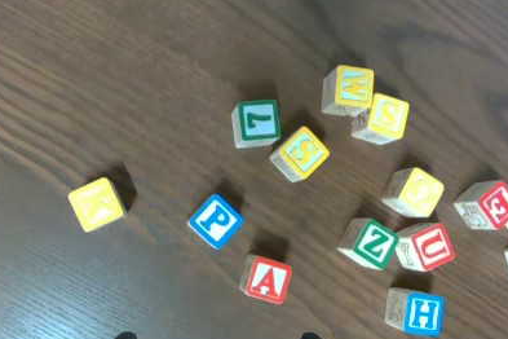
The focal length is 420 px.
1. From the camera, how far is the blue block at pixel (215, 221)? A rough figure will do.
31cm
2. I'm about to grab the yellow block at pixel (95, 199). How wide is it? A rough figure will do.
3cm
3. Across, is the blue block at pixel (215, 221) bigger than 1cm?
Yep
